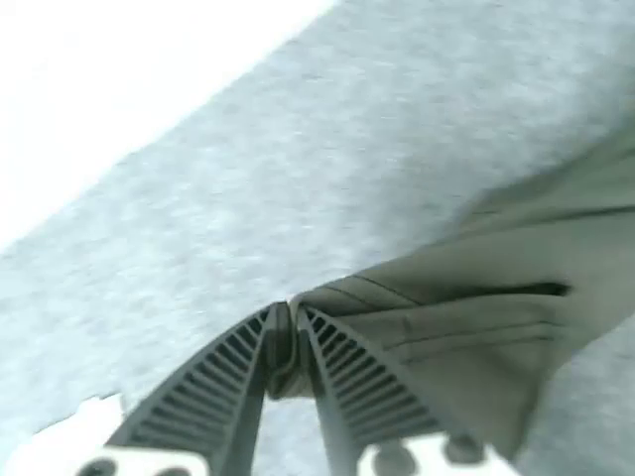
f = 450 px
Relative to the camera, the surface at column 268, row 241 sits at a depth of 15 inches.
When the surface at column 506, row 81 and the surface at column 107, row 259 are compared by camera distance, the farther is the surface at column 107, row 259.
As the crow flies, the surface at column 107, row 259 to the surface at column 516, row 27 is 16 inches.
